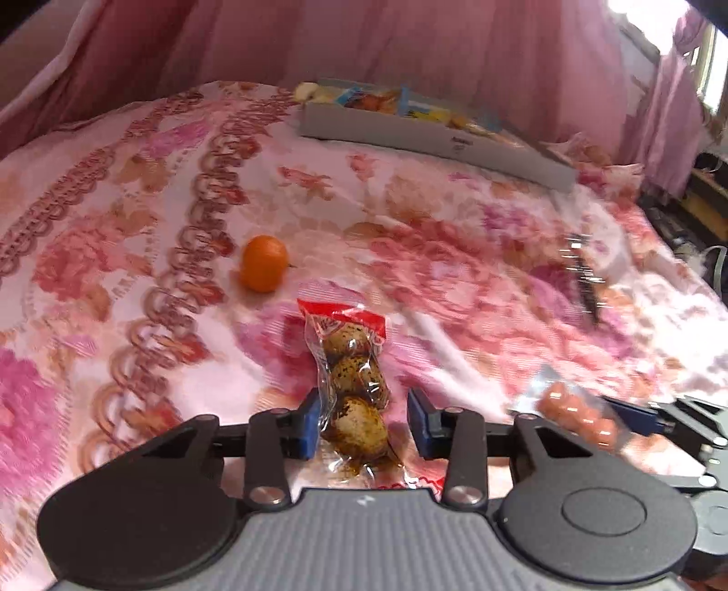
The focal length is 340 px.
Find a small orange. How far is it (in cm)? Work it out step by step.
Location: (264, 262)
Opposite edges: (257, 293), (271, 236)
Size in the image = sqrt((271 - 257)**2 + (293 - 236)**2) = 59 px
True size ~ 3.6 cm
Depth = focal length * true size / size in the image = 340 * 3.6 / 59 = 20.7 cm
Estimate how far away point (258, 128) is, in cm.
28.1
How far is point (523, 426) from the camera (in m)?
0.09
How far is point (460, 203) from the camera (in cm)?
29.8
